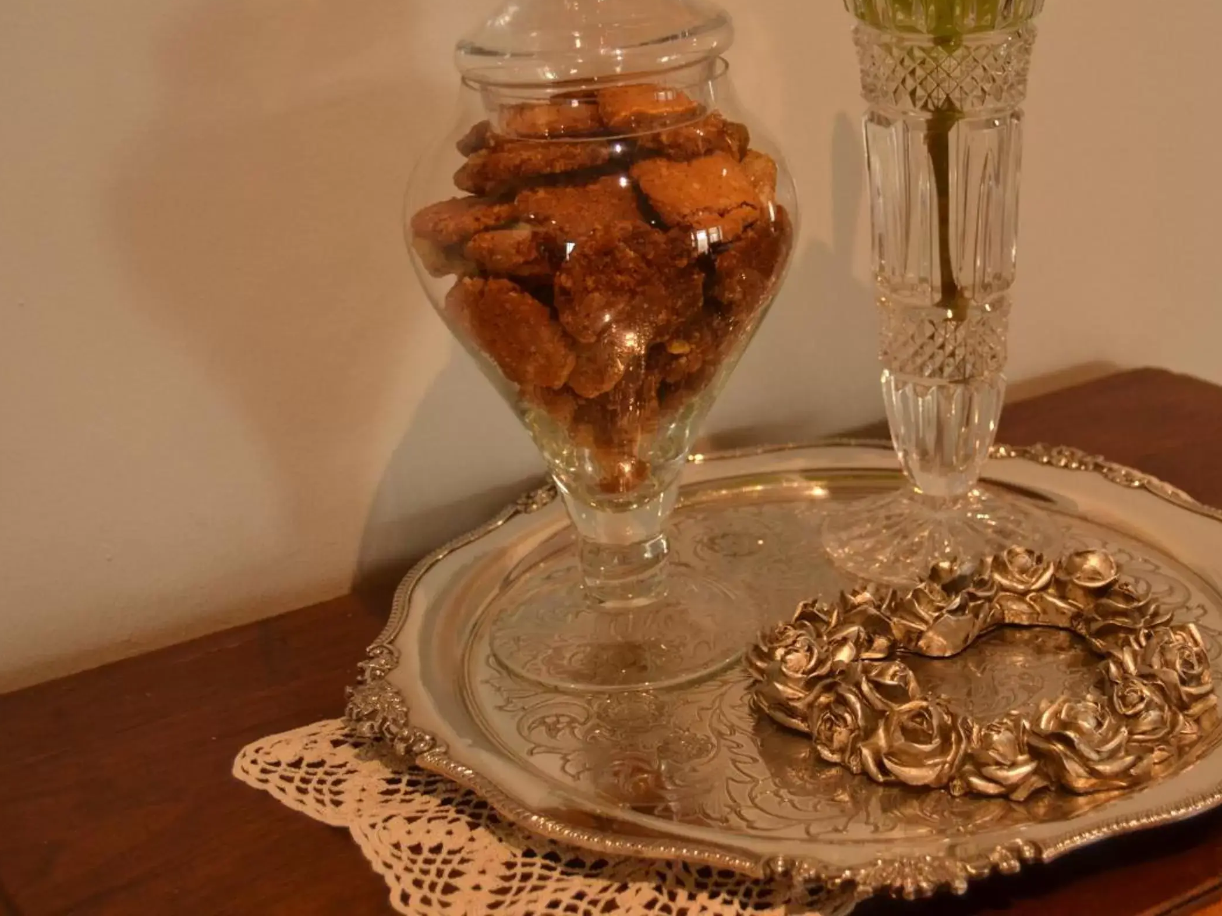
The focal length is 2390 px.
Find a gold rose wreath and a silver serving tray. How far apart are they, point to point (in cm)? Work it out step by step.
Gold rose wreath: pixel (1013, 747), depth: about 80.9 cm
Silver serving tray: pixel (775, 771), depth: about 82.7 cm
Offset across the image: about 8.2 cm
Depth offset = 82.7 - 80.9 = 1.8 cm
Total distance = sqrt(offset across the image^2 + depth offset^2) = sqrt(8.2^2 + 1.8^2) = 8.4 cm
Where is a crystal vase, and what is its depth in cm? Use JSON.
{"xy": [939, 227], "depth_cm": 93.5}
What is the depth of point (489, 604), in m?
0.949
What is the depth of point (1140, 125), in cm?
118.6
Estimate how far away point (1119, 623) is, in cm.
89.0
